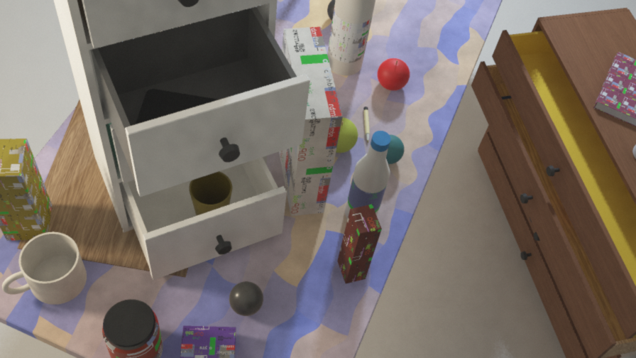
Tell which is farther away: the pen at pixel (366, 123) or the box at pixel (320, 123). Answer: the pen
what is distance between the pen at pixel (366, 123) and the ball at pixel (245, 298)
Round it. Answer: ~0.5 metres
What is the distance between the camera and the jar at pixel (132, 331)? Round it. Answer: ~1.1 metres
How far from the camera would you say the ball at pixel (245, 298) is? Round it. Answer: ~1.2 metres
Which is farther out, the spot at pixel (125, 201) or the spot at pixel (395, 62)? Answer: the spot at pixel (395, 62)
What is the direct line distance between the box at pixel (320, 123) and the jar at pixel (132, 331)? Round it. Answer: ~0.4 metres
How far away does the spot at pixel (324, 35) sit from the point where this was shot? Round it. Answer: ~1.6 metres
